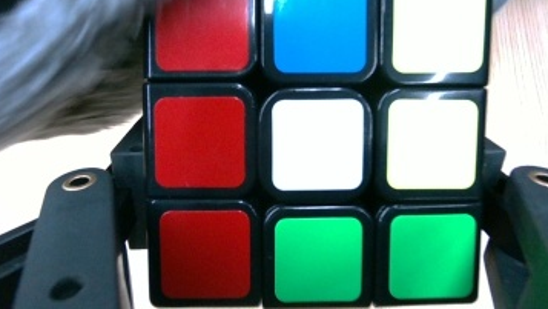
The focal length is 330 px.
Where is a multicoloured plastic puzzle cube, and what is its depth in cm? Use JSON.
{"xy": [315, 91], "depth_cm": 7.0}
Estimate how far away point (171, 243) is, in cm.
7.2
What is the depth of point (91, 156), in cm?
23.3
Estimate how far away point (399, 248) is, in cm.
7.1
